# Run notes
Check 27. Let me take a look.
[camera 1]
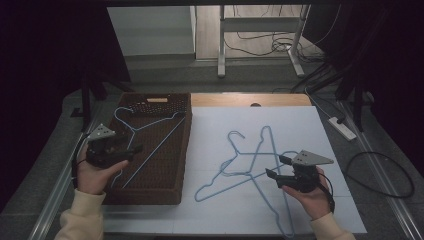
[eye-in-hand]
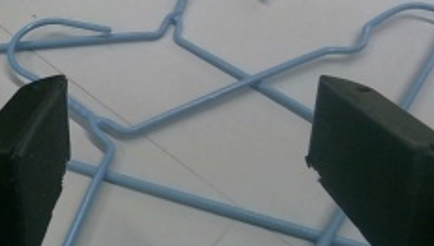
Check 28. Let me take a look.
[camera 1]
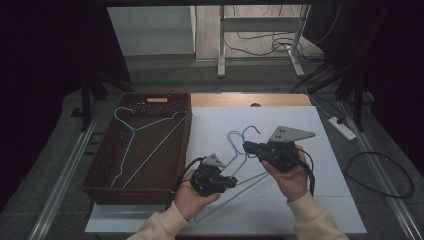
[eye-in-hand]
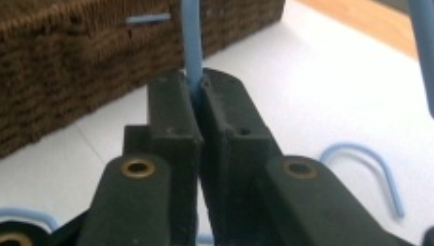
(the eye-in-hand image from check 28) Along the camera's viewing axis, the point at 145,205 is 0.06 m out.
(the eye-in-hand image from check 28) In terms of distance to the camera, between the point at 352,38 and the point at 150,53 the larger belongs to the point at 352,38.
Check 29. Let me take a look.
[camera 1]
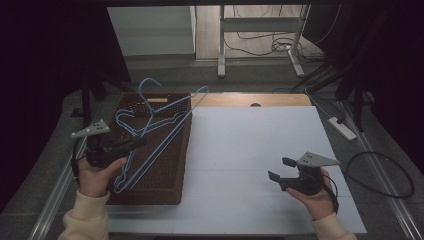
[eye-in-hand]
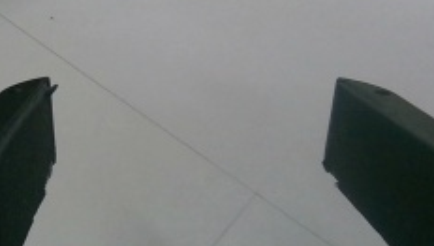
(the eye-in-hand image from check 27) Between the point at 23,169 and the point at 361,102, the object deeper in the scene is the point at 361,102.
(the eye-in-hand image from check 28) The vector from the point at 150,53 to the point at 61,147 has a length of 0.11 m.
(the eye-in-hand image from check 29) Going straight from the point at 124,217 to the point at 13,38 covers 0.15 m.
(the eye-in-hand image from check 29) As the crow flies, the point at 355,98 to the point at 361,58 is 0.17 m.
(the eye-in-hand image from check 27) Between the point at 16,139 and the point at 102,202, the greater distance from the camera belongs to the point at 102,202.
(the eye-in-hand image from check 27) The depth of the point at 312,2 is 0.28 m.
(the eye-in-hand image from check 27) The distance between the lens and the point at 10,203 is 0.07 m.
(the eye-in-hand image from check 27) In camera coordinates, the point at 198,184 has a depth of 0.20 m.
